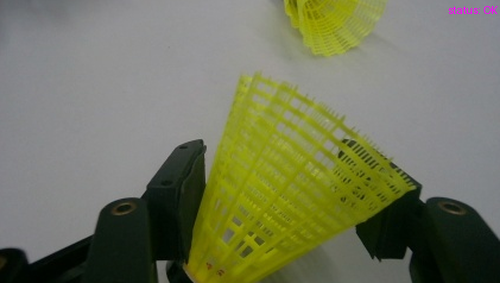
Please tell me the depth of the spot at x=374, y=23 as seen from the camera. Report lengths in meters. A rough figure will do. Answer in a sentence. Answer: In this image, the depth of the spot at x=374, y=23 is roughly 0.19 m.
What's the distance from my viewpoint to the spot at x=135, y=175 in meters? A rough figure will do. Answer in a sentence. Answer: Measured from the camera, the spot at x=135, y=175 is 0.14 m away.
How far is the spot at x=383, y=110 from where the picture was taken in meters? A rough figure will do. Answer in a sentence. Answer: The spot at x=383, y=110 lies at roughly 0.16 m from the camera.
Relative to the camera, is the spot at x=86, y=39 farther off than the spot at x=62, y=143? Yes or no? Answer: yes
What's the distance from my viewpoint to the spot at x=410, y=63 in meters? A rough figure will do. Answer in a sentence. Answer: The distance from the camera to the spot at x=410, y=63 is 0.19 m.
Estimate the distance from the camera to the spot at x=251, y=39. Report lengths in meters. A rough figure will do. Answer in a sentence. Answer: Looking through the camera, the spot at x=251, y=39 is about 0.20 m away.
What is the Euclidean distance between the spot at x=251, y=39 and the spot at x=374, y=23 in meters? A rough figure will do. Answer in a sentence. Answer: Between the spot at x=251, y=39 and the spot at x=374, y=23, the distance is 0.09 m.
